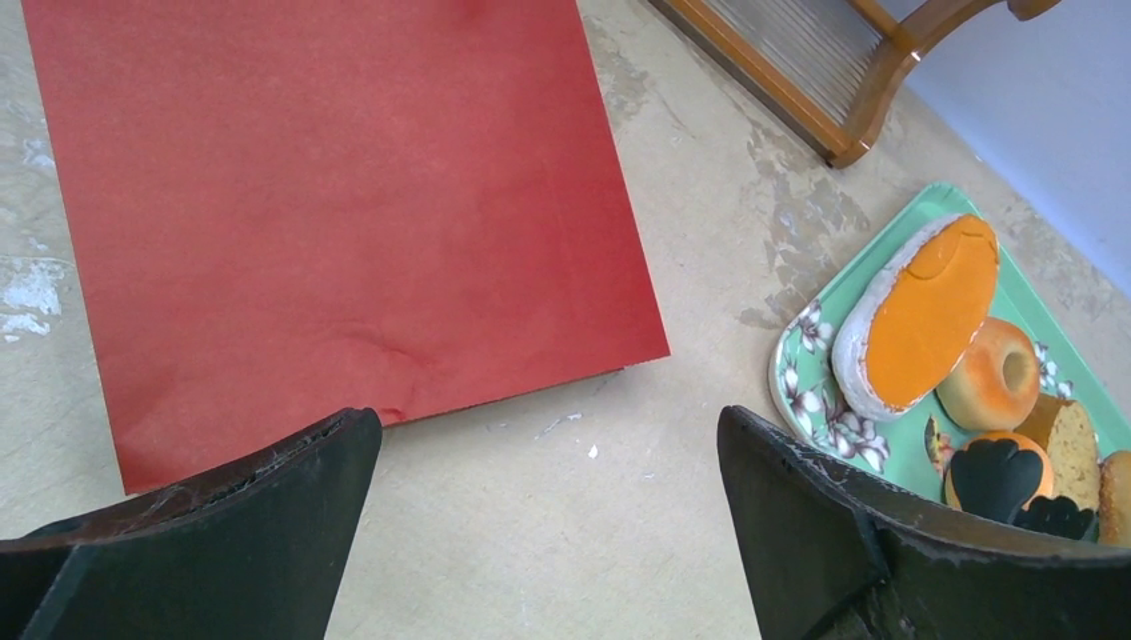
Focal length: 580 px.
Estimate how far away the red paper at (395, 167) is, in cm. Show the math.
True size ~ 23.4 cm
Endpoints: (75, 247), (604, 115)
Size in pixels = sqrt((604 - 75)**2 + (247 - 115)**2) = 545 px
Depth = focal length * true size / size in pixels = 580 * 23.4 / 545 = 24.9 cm
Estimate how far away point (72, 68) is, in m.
0.213
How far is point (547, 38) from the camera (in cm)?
30.0
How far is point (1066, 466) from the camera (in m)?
0.434
